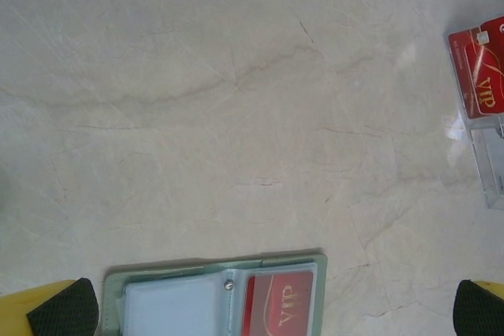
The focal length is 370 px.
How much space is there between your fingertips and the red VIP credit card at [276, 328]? Looks like 7.3 in.
